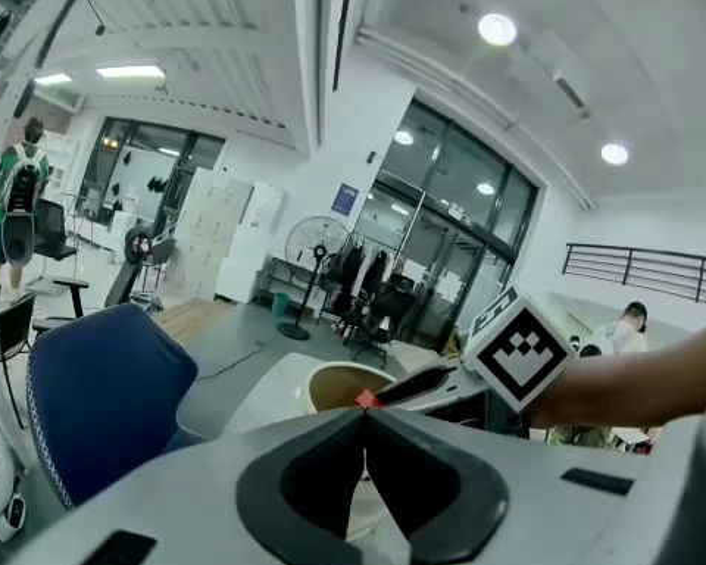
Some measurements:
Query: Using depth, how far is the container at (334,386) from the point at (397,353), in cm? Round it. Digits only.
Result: 334
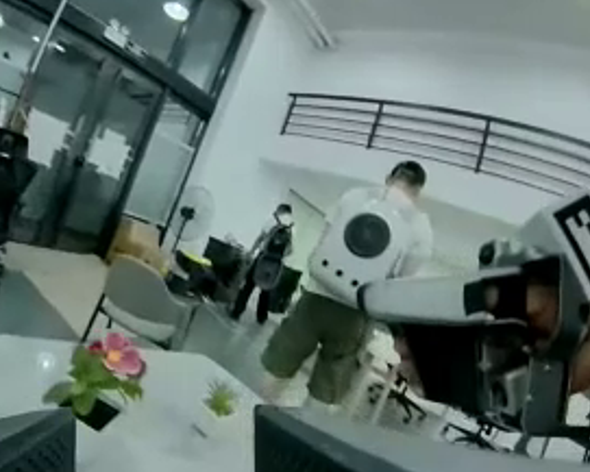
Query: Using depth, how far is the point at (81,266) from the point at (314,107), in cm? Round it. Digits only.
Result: 452
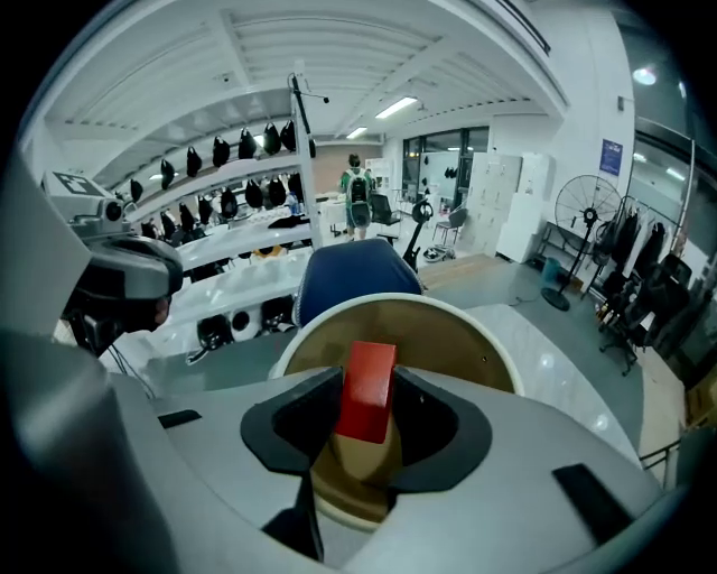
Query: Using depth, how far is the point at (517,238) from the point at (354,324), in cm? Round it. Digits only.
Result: 306
